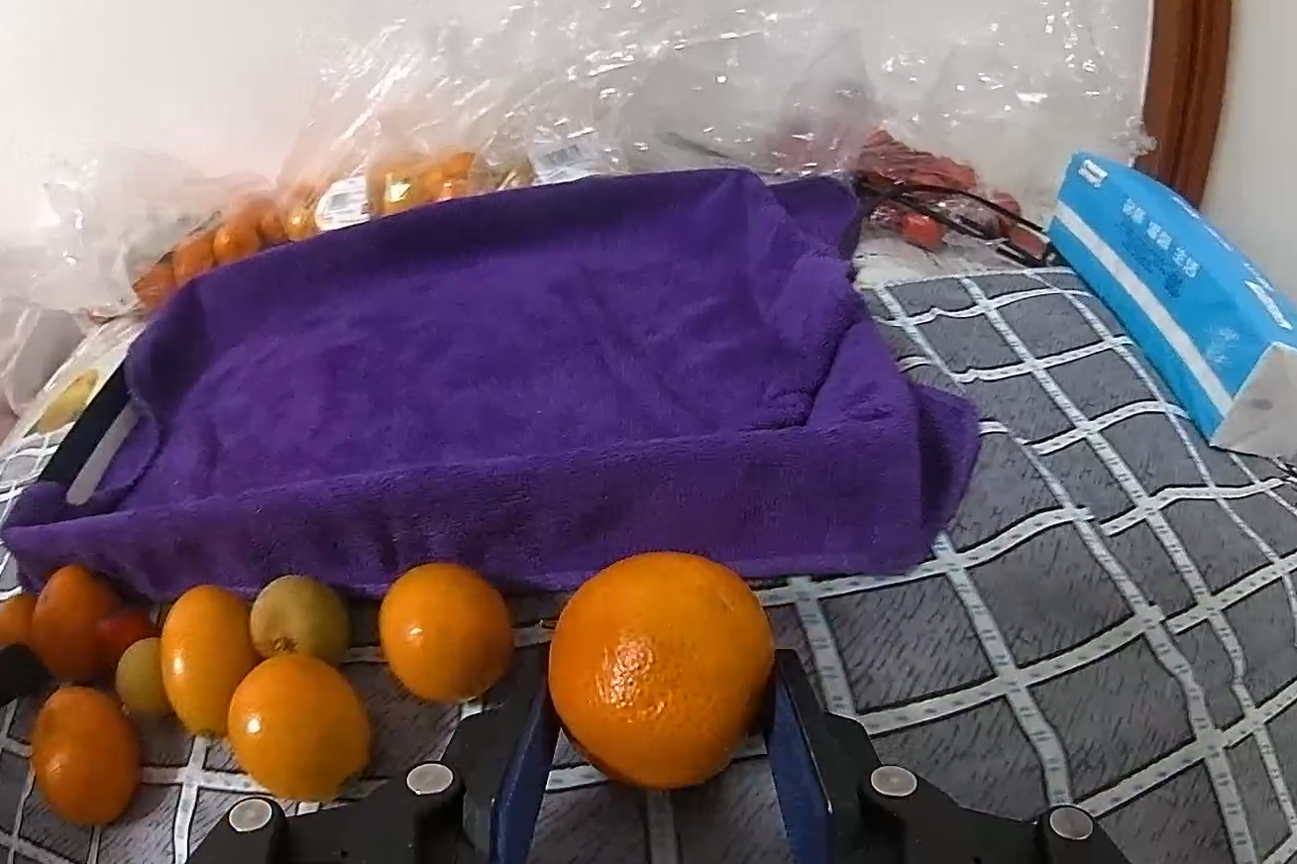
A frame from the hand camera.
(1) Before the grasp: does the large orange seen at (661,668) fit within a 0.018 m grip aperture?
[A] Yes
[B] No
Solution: B
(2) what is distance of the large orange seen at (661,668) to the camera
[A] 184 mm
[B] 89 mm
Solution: B
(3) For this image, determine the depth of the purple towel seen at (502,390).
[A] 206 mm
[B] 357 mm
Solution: A
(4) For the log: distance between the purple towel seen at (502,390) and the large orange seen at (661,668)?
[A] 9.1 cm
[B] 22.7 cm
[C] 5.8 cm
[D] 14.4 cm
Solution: D
